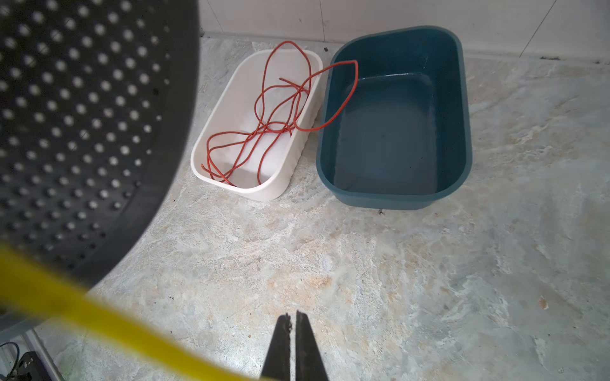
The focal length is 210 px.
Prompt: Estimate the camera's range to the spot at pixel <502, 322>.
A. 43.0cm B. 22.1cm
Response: B.

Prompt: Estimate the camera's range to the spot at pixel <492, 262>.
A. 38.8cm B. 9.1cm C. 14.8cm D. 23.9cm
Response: D.

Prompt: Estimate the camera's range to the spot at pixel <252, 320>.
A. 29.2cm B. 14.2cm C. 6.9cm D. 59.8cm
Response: A.

